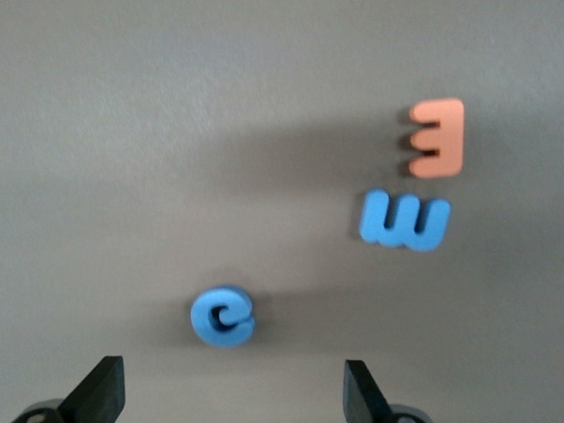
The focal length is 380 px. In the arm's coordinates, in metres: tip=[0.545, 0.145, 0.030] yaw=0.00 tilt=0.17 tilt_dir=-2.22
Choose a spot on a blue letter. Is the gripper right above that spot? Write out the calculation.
Blue letter: pixel (423, 236)
Where the gripper would land: (243, 344)
Gap right in the picture: about 0.084 m
Gap up in the picture: about 0.057 m
Picture right, in the arm's axes = (cos(yaw), sin(yaw)) = (cos(0.00), sin(0.00)) = (1.000, 0.000)
Picture up, in the arm's axes = (-sin(yaw), cos(yaw)) = (0.000, 1.000)
Move = gap right * picture right + gap up * picture up = 0.084 * (1.000, 0.000) + 0.057 * (0.000, 1.000) = (0.084, 0.057) m
New position = tip + move = (0.545, 0.145) + (0.084, 0.057) = (0.629, 0.202) m
Distance to move = sqrt(0.084^2 + 0.057^2) = 0.102 m
Lined up (within 0.02 m)? 0.102 >= 0.02, so no
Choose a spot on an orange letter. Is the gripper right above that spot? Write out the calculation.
Orange letter: pixel (442, 139)
Where the gripper would land: (243, 344)
Gap right in the picture: about 0.089 m
Gap up in the picture: about 0.100 m
Picture right, in the arm's axes = (cos(yaw), sin(yaw)) = (cos(0.00), sin(0.00)) = (1.000, 0.000)
Picture up, in the arm's axes = (-sin(yaw), cos(yaw)) = (0.000, 1.000)
Move = gap right * picture right + gap up * picture up = 0.089 * (1.000, 0.000) + 0.100 * (0.000, 1.000) = (0.089, 0.100) m
New position = tip + move = (0.545, 0.145) + (0.089, 0.100) = (0.634, 0.245) m
Distance to move = sqrt(0.089^2 + 0.100^2) = 0.134 m
Lined up (within 0.02 m)? 0.134 >= 0.02, so no
